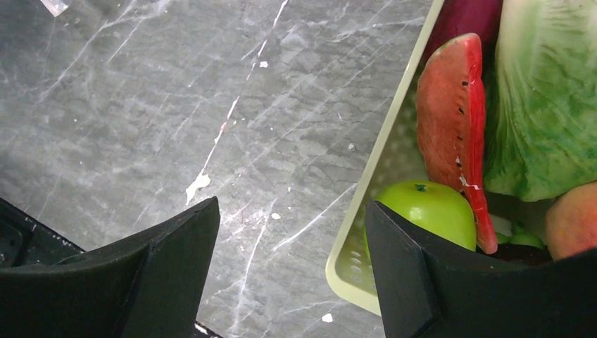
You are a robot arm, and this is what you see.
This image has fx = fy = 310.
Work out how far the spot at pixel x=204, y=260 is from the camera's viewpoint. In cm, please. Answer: 12.7
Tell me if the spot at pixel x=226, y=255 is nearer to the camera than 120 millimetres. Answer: No
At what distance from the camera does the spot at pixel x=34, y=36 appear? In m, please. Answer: 0.320
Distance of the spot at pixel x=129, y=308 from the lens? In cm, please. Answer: 7.3
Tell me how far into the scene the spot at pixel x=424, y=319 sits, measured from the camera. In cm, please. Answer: 7.6
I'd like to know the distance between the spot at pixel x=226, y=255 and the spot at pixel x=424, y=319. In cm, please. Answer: 25.0
